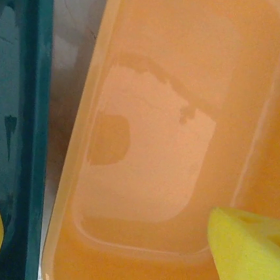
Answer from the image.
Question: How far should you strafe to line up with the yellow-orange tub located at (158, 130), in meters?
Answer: Right by 0.04 m

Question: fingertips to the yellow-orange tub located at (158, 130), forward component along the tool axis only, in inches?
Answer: 4 in

